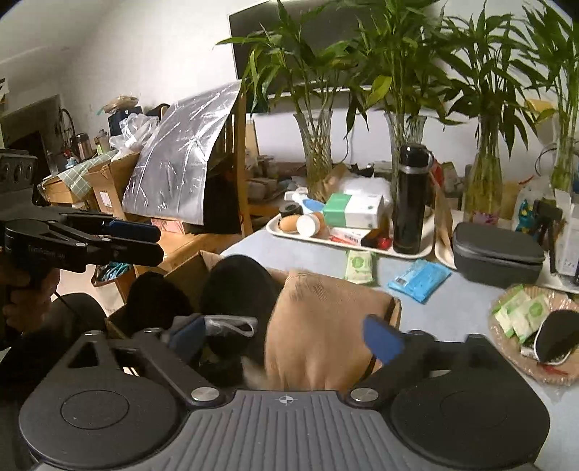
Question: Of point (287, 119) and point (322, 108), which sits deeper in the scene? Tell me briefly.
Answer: point (287, 119)

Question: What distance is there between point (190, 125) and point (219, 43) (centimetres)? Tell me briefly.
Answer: I get 38.0 cm.

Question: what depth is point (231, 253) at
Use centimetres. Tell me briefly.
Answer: Looks like 67.8 cm.

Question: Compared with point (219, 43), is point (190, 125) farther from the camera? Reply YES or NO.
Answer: YES.

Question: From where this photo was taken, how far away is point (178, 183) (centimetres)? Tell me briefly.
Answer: Its depth is about 83.2 cm.

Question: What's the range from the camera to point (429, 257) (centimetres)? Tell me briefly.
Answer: I'd say 53.9 cm.

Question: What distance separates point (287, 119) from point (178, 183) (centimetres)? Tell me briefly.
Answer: About 75.7 cm.

